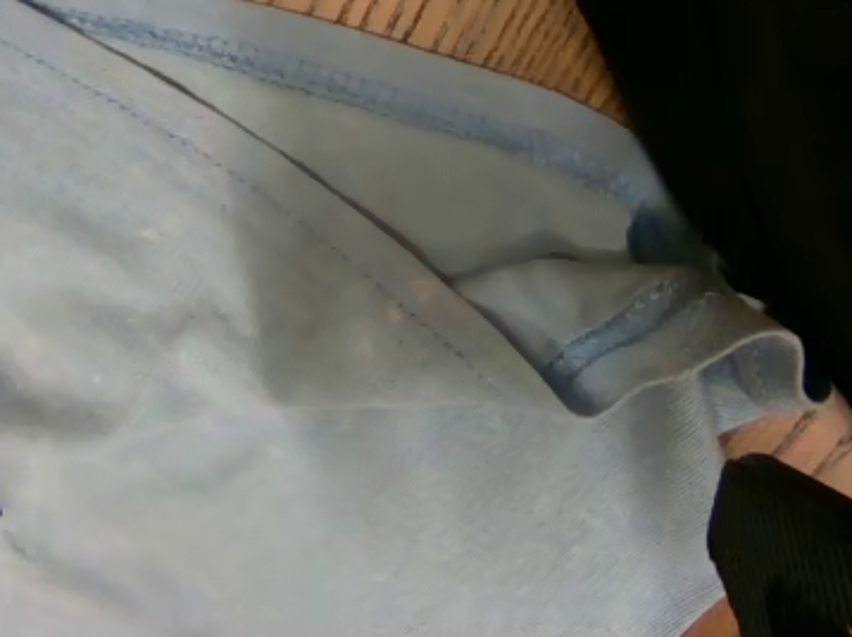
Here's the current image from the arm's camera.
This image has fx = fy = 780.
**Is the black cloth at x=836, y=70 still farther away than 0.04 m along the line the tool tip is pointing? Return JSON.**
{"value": true}

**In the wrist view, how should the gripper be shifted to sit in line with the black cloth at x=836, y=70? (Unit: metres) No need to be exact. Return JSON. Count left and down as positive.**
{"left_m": -0.08, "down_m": -0.04}

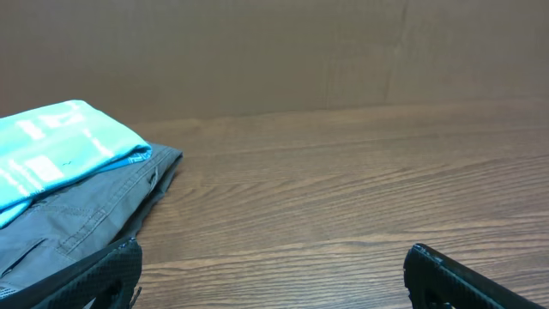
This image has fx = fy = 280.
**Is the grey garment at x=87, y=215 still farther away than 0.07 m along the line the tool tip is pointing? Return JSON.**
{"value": true}

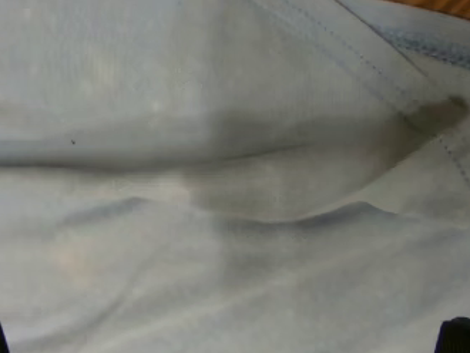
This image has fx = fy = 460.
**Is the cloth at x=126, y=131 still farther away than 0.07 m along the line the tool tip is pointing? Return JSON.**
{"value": true}

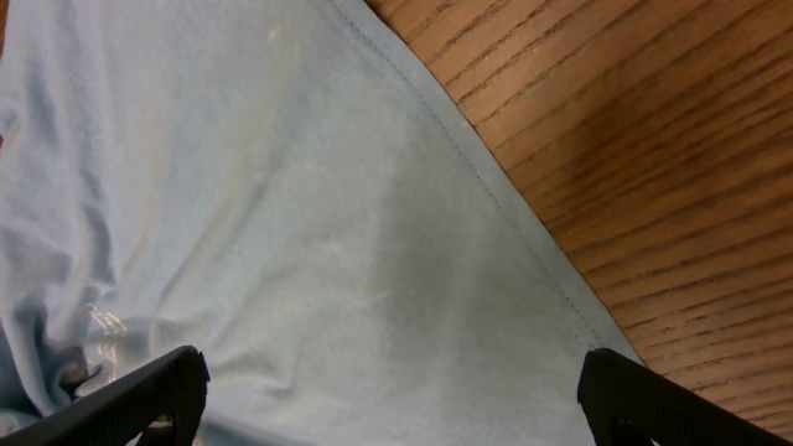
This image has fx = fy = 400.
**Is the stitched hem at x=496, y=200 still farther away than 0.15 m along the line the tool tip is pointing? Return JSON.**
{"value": false}

